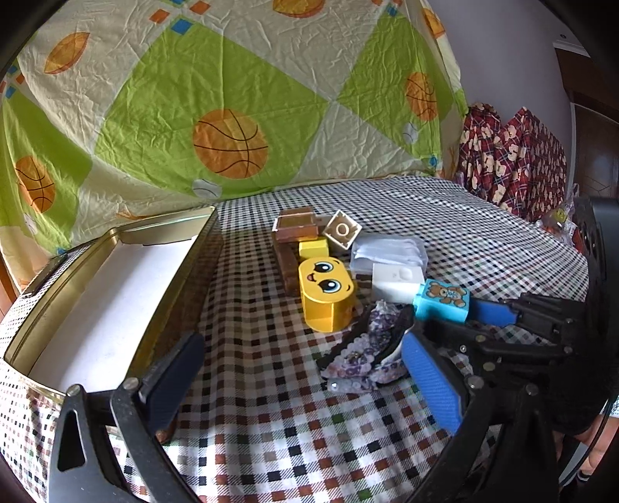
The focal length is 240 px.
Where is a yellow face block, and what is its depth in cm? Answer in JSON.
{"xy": [327, 294], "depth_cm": 16.3}
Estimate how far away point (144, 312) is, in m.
0.189
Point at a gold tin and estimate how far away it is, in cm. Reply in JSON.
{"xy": [116, 248], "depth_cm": 29.3}
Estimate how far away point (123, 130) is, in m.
0.313
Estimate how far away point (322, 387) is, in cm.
13.2
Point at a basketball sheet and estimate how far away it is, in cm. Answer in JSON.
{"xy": [232, 143], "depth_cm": 42.3}
